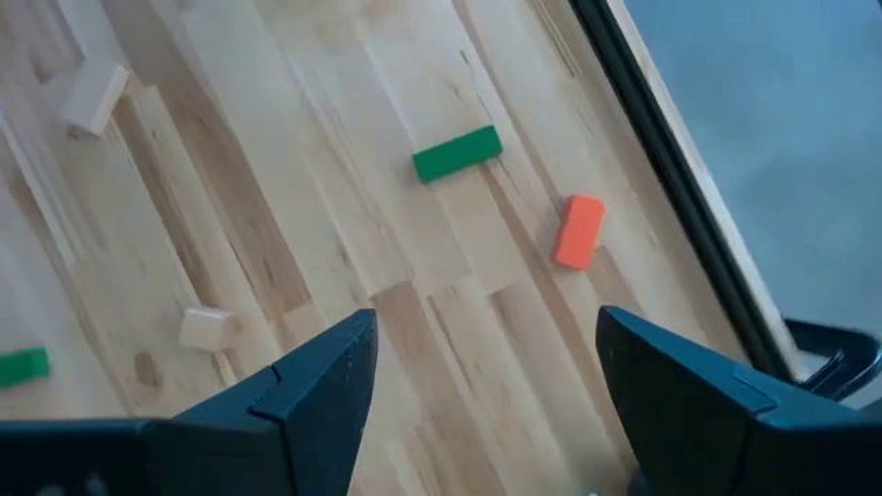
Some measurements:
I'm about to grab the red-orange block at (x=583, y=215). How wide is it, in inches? 1.2
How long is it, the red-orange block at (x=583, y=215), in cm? 6.1
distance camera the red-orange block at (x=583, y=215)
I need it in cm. 38.0
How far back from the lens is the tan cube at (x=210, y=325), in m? 0.354
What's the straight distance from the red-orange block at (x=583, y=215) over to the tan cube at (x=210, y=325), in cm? 31.9
